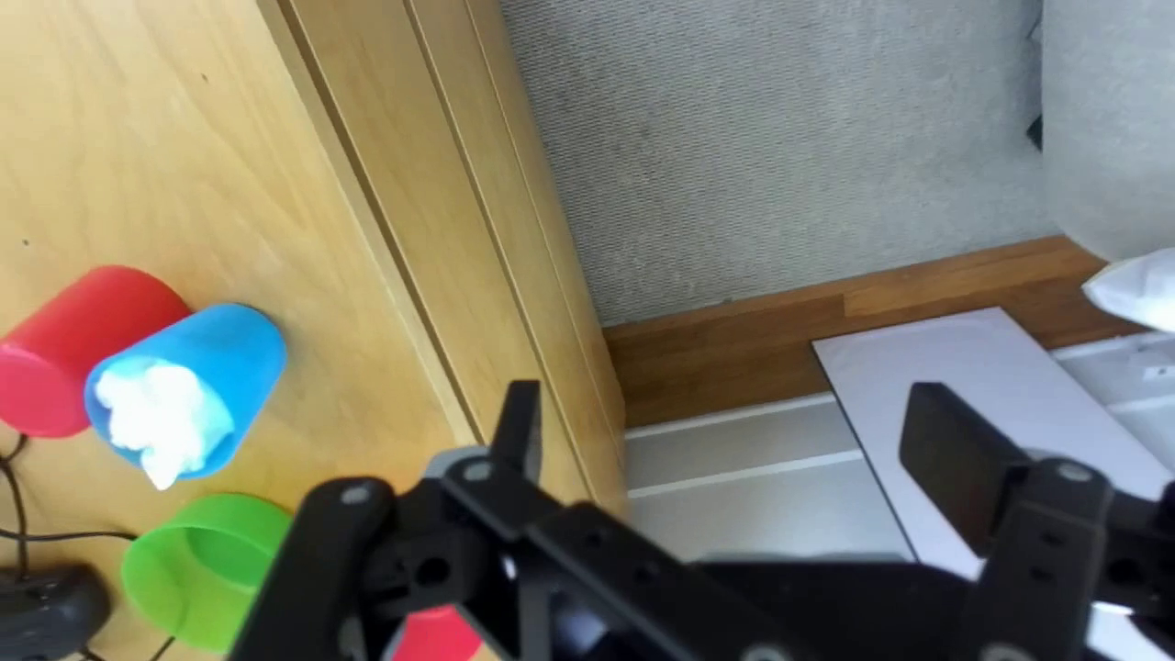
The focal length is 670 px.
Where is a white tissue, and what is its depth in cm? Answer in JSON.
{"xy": [169, 414], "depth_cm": 33.7}
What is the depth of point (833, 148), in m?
1.112
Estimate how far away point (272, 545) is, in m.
0.440
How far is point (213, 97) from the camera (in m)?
0.352
